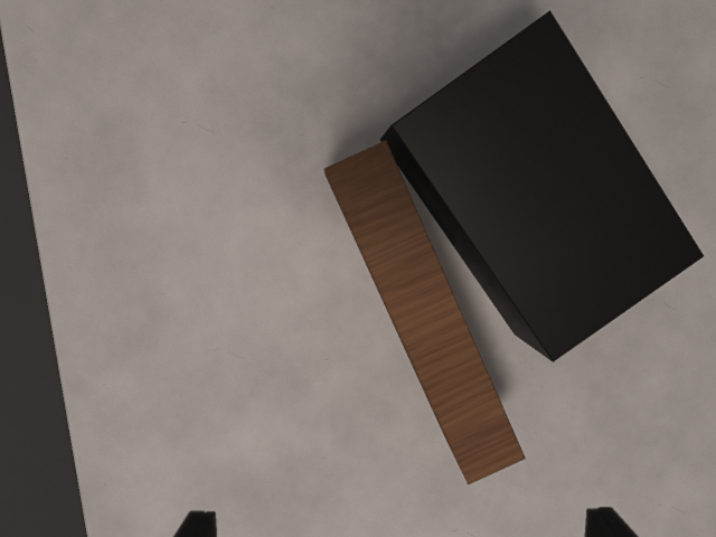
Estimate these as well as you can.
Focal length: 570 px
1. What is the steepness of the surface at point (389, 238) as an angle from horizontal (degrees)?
0
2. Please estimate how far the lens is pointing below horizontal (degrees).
83
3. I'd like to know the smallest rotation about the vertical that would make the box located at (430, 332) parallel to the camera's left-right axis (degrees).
66
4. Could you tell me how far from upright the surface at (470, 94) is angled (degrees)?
90
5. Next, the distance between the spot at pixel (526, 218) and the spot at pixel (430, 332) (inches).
3.4
